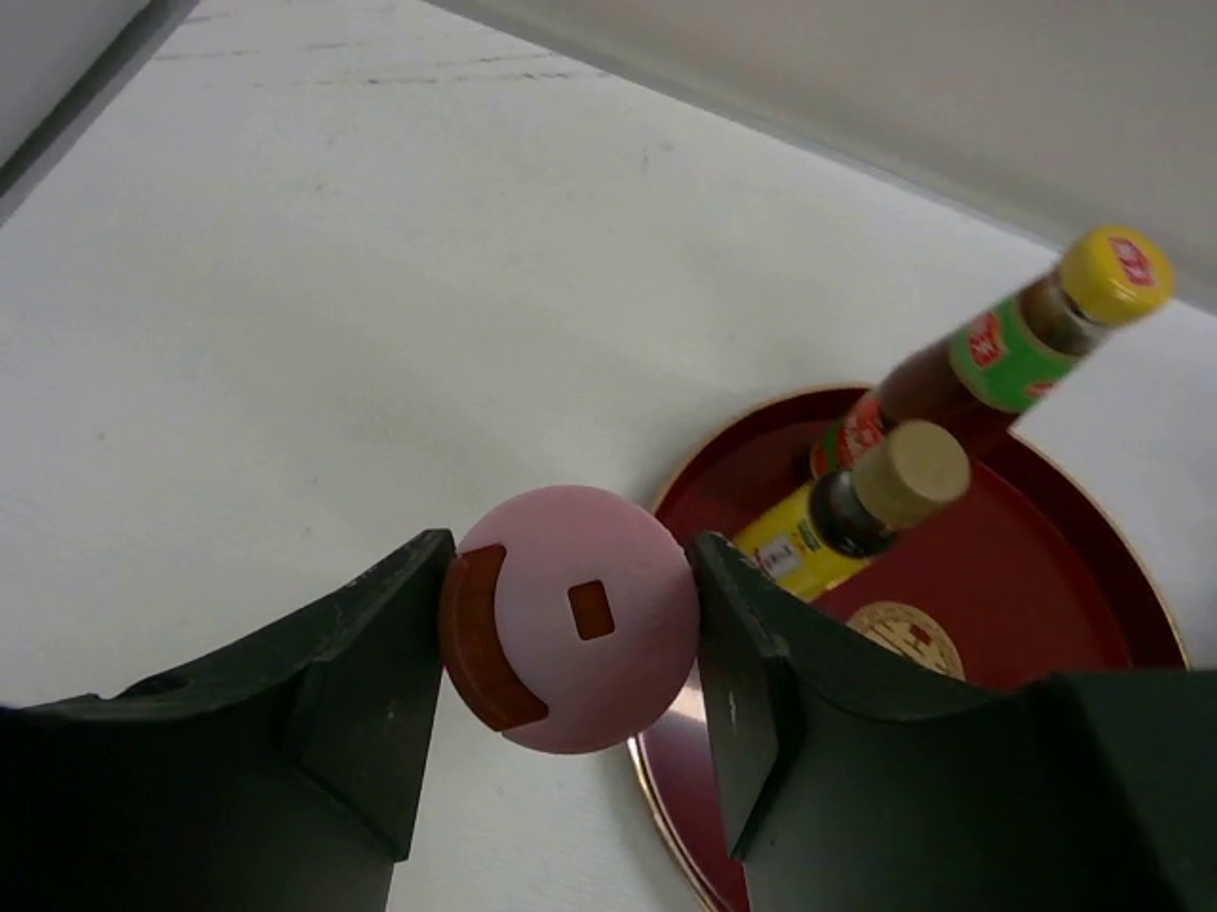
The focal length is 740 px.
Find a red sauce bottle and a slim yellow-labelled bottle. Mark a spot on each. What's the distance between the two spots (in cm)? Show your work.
Red sauce bottle: pixel (970, 384), depth ≈ 28.1 cm
Slim yellow-labelled bottle: pixel (843, 517), depth ≈ 26.6 cm
Difference in the image plane ≈ 7.3 cm
Depth difference = 28.1 − 26.6 = 1.5 cm
Distance = √(difference in the image plane² + depth difference²) = √(7.3² + 1.5²) = 7.5 cm
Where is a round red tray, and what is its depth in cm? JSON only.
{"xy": [1016, 588], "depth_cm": 40.1}
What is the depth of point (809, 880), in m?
0.075
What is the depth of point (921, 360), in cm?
30.4
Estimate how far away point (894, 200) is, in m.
0.506
